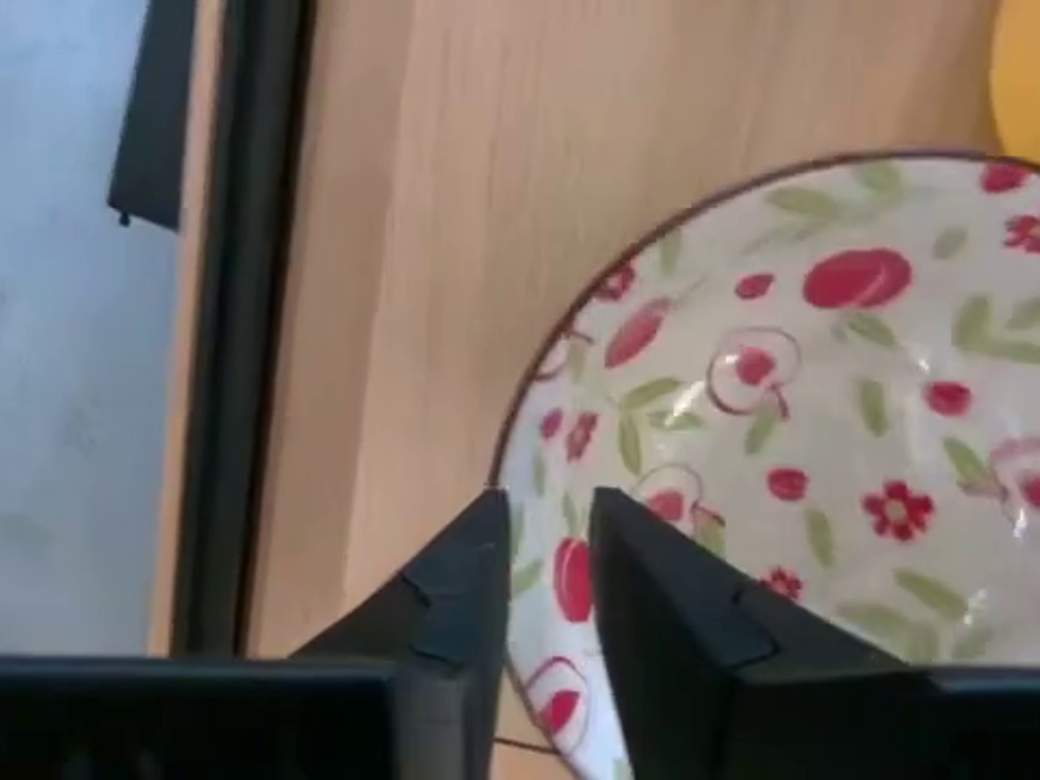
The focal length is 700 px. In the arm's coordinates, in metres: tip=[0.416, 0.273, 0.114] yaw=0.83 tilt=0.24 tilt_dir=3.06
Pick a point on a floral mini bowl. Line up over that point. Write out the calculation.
Floral mini bowl: at (861, 369)
Going straight down, the gripper lands at: (560, 489)
Offset right in the image ≈ 0.058 m
Offset up in the image ≈ 0.020 m
Image right, in the arm's axes = (cos(yaw), sin(yaw)) = (cos(0.83), sin(0.83)) = (0.675, 0.738)
Image up, in the arm's axes = (-sin(yaw), cos(yaw)) = (-0.738, 0.675)
Move = offset right × image right + offset up × image up = 0.058 × (0.675, 0.738) + 0.020 × (-0.738, 0.675) = (0.024, 0.056) m
Goal = tip + move = (0.416, 0.273) + (0.024, 0.056) = (0.440, 0.329) m
Length of the move = √(0.024² + 0.056²) = 0.061 m
Lined up already (within 0.02 m)? 0.061 ≥ 0.02, so no
